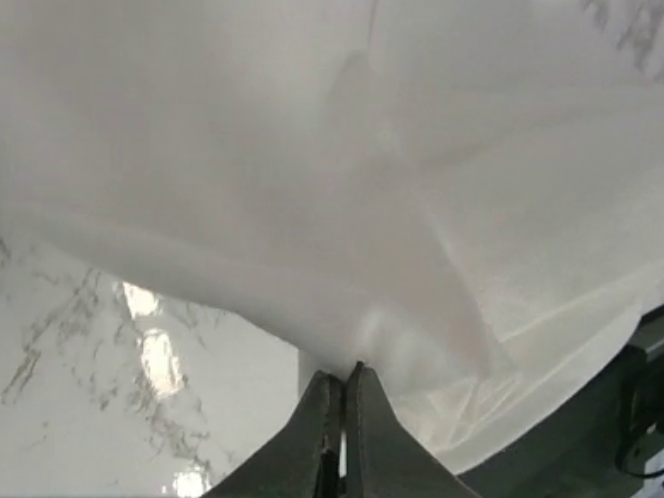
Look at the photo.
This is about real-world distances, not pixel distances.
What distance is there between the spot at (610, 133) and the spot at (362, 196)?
Taking depth into account, the spot at (610, 133) and the spot at (362, 196) are 0.08 m apart.
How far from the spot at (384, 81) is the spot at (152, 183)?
The segment joining the spot at (152, 183) and the spot at (384, 81) has a length of 0.10 m.
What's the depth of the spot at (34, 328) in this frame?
Looking through the camera, the spot at (34, 328) is about 0.20 m away.
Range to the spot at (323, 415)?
Relative to the camera, the spot at (323, 415) sits at a depth of 0.11 m.
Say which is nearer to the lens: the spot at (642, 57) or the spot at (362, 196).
Comparing the spot at (642, 57) with the spot at (362, 196), the nearer to the camera is the spot at (362, 196).
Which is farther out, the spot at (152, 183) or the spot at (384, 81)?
Of the pair the spot at (152, 183) and the spot at (384, 81), the one farther out is the spot at (384, 81).
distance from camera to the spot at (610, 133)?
In this image, the depth of the spot at (610, 133) is roughly 0.20 m.
